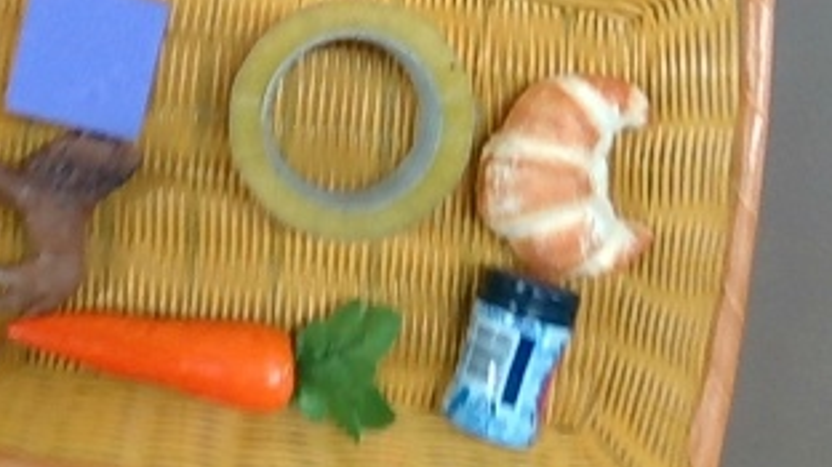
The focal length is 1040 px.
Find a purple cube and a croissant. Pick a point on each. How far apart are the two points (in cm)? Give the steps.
Purple cube: at (89, 46), depth ≈ 44.5 cm
Croissant: at (545, 201), depth ≈ 47.5 cm
Gap in the image plane ≈ 21.5 cm
Depth gap = 47.5 - 44.5 = 3.0 cm
Total distance = √(gap in the image plane² + depth gap²) = √(21.5² + 3.0²) = 21.7 cm
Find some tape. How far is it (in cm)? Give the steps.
Location: (385, 206)
Edges: (230, 120), (476, 120)
Size in pixels = 476 - 230 = 246 px
Physical size ≈ 11.2 cm
Depth = focal length × physical size / size in pixels = 1040 × 11.2 / 246 = 47.3 cm
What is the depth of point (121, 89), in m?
0.448
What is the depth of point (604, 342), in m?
0.523
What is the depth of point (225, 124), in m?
0.515
